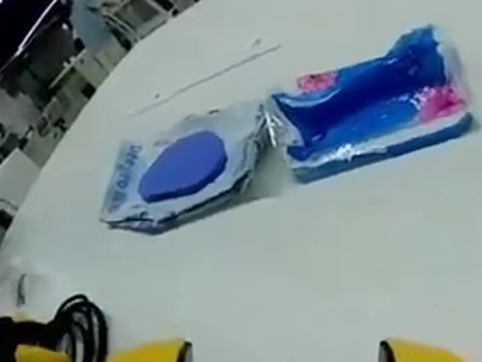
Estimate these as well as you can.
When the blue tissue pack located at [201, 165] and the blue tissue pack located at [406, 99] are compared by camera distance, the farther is the blue tissue pack located at [201, 165].
